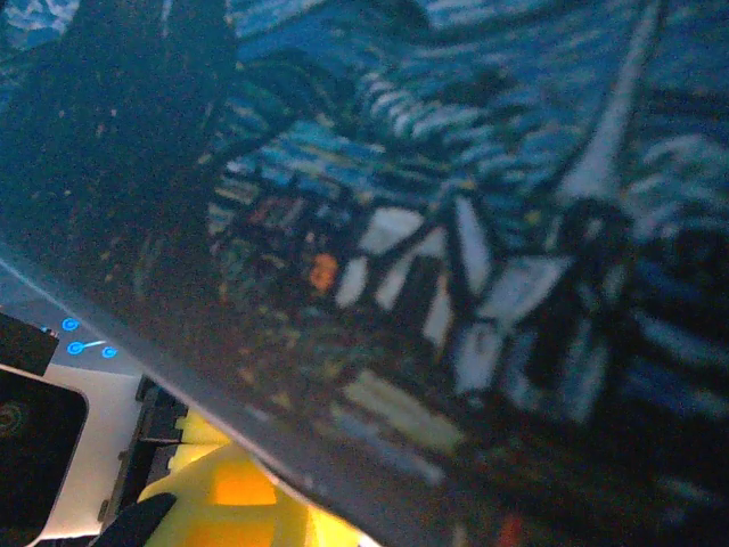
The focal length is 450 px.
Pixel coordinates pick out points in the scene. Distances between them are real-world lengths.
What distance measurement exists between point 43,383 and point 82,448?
0.079ft

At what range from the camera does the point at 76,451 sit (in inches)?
5.24

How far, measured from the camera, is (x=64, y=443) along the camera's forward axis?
0.129 metres

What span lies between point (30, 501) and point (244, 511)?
102 mm

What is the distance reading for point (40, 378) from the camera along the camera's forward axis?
4.94 inches

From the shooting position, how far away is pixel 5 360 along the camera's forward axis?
0.387ft

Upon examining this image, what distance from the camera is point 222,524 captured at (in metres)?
0.058

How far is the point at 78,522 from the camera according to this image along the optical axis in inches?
5.53

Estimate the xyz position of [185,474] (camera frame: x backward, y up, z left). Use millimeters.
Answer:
(-68, -30, 28)

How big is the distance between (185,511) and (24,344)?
99mm

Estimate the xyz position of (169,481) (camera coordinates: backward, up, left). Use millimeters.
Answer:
(-67, -31, 30)

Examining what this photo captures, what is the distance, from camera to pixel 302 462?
6.2 cm

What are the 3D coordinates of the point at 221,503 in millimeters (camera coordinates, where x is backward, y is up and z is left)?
(-64, -33, 21)

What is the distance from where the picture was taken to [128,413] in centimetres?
15.0

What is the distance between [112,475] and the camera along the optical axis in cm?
14.5
